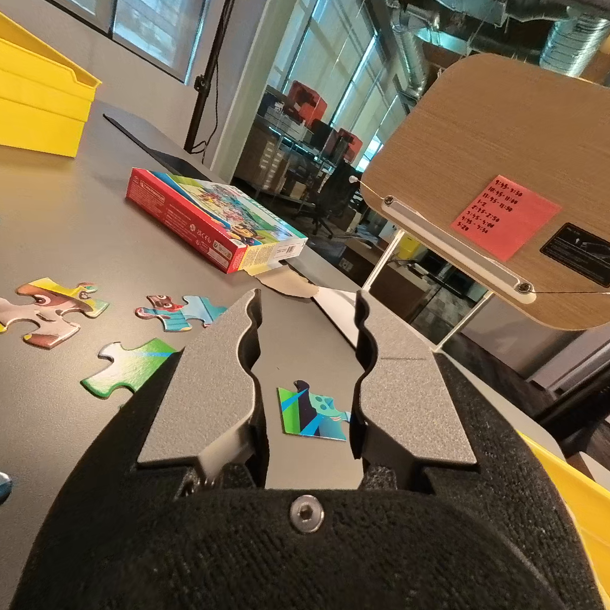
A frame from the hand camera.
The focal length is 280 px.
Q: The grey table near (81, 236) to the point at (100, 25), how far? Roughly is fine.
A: The distance separating the grey table near (81, 236) and the point at (100, 25) is roughly 3.3 m.
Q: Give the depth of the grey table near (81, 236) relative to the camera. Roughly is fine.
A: Seen from the camera, the grey table near (81, 236) lies at a depth of 0.3 m.
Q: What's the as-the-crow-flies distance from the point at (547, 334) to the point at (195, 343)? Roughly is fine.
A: The estimated distance from the point at (195, 343) to the point at (547, 334) is 4.3 m.
